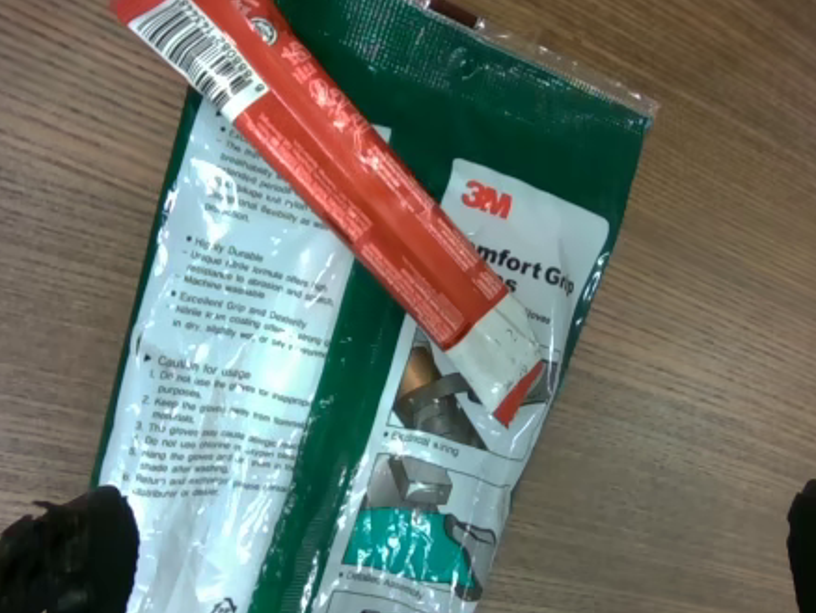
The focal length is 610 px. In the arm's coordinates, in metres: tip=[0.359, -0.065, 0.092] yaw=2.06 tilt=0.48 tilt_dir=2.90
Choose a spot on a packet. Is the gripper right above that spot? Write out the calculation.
Packet: at (282, 367)
Where the gripper would land: (370, 387)
Offset right in the picture: about -0.025 m
Offset up in the picture: about 0.008 m
Picture right, in the arm's axes = (cos(yaw), sin(yaw)) = (cos(2.06), sin(2.06)) = (-0.470, 0.883)
Picture up, in the arm's axes = (-sin(yaw), cos(yaw)) = (-0.883, -0.470)
Move = offset right * picture right + offset up * picture up = -0.025 * (-0.470, 0.883) + 0.008 * (-0.883, -0.470) = (0.005, -0.026) m
Target = tip + move = (0.359, -0.065) + (0.005, -0.026) = (0.364, -0.091) m
Length of the move = sqrt(0.005^2 + (-0.026)^2) = 0.026 m
Lined up (within 0.02 m)? 0.026 >= 0.02, so no
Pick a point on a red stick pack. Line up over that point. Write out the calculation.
Red stick pack: at (200, 13)
Where the gripper would land: (370, 387)
Offset right in the picture: about -0.043 m
Offset up in the picture: about 0.099 m
Picture right, in the arm's axes = (cos(yaw), sin(yaw)) = (cos(2.06), sin(2.06)) = (-0.470, 0.883)
Picture up, in the arm's axes = (-sin(yaw), cos(yaw)) = (-0.883, -0.470)
Move = offset right * picture right + offset up * picture up = -0.043 * (-0.470, 0.883) + 0.099 * (-0.883, -0.470) = (-0.067, -0.084) m
Target = tip + move = (0.359, -0.065) + (-0.067, -0.084) = (0.292, -0.149) m
Length of the move = sqrt((-0.067)^2 + (-0.084)^2) = 0.107 m
Lined up to begin with (within 0.02 m)? 0.107 >= 0.02, so no
